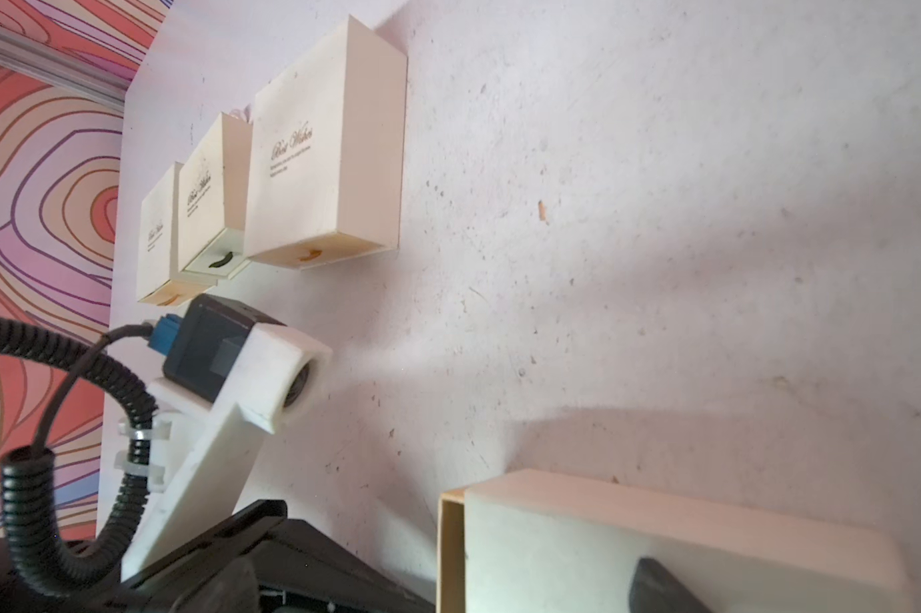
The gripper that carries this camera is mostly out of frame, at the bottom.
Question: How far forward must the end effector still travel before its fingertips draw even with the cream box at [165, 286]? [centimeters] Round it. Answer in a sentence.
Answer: Looking down the gripper's axis, the fingertips are behind the cream box at [165, 286] by 28 centimeters.

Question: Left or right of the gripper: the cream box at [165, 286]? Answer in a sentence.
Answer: The lateral correction needed for the cream box at [165, 286] is to the left.

